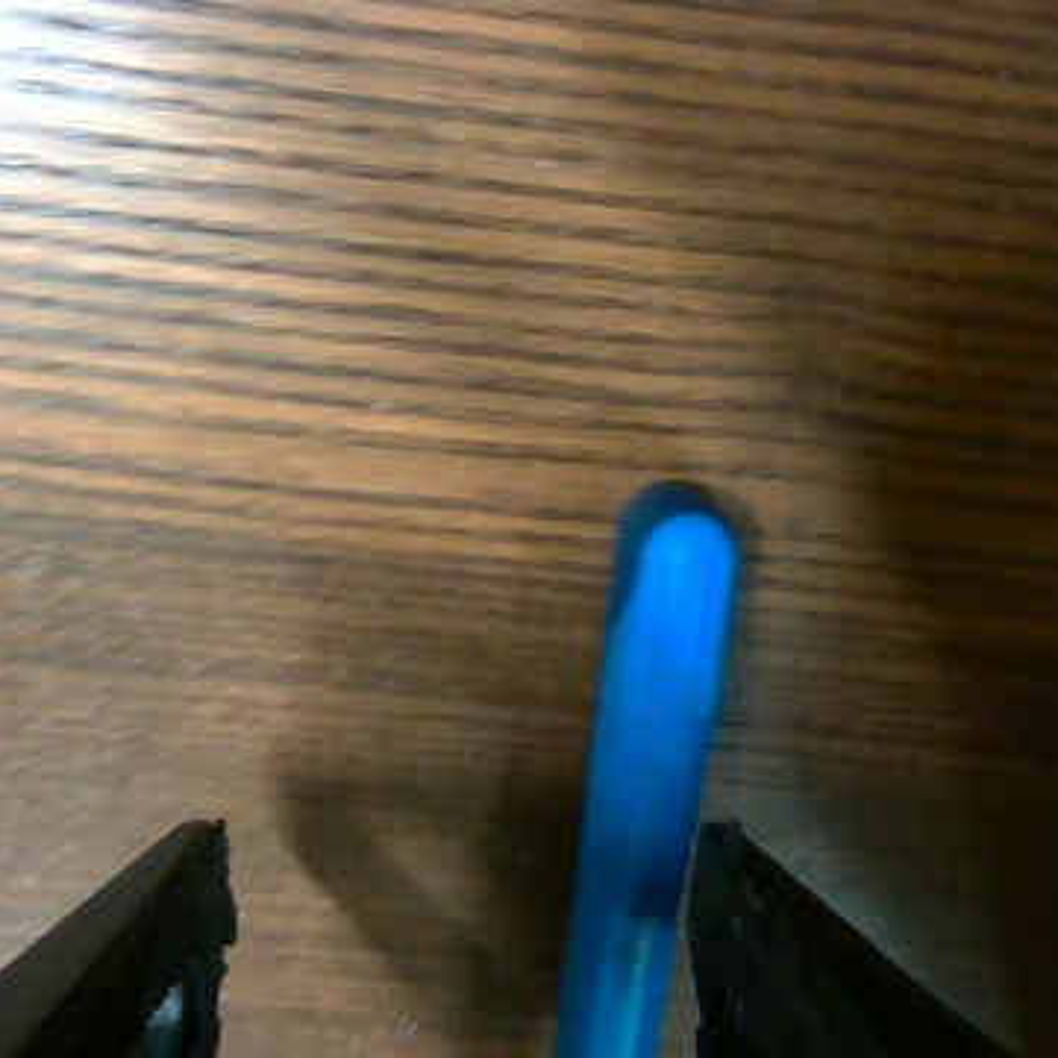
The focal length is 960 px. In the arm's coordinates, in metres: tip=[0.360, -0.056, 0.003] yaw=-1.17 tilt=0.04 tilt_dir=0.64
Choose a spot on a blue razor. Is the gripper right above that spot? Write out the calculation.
Blue razor: pixel (665, 706)
Going straight down, the gripper lands at: (460, 771)
Offset right in the image ≈ 0.020 m
Offset up in the image ≈ 0.016 m
Image right, in the arm's axes = (cos(yaw), sin(yaw)) = (cos(-1.17), sin(-1.17)) = (0.390, -0.921)
Image up, in the arm's axes = (-sin(yaw), cos(yaw)) = (0.921, 0.390)
Move = offset right × image right + offset up × image up = 0.020 × (0.390, -0.921) + 0.016 × (0.921, 0.390) = (0.023, -0.012) m
New position = tip + move = (0.360, -0.056) + (0.023, -0.012) = (0.383, -0.068) m
Distance to move = √(0.023² + (-0.012)²) = 0.026 m
Lined up (within 0.02 m)? 0.026 ≥ 0.02, so no
